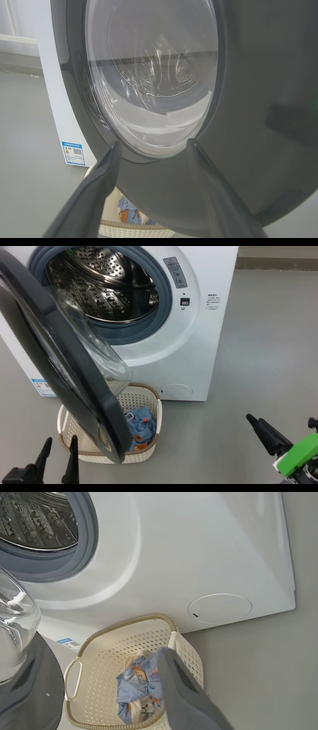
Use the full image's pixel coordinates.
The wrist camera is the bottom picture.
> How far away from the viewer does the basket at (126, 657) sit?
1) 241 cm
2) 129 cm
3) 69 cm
3
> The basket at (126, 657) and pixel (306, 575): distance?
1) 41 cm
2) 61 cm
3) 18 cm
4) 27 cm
1
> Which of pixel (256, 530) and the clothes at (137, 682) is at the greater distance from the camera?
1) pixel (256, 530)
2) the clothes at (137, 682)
2
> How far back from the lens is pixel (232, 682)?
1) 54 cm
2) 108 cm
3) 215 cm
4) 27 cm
1
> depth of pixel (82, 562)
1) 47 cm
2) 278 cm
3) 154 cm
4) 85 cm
1
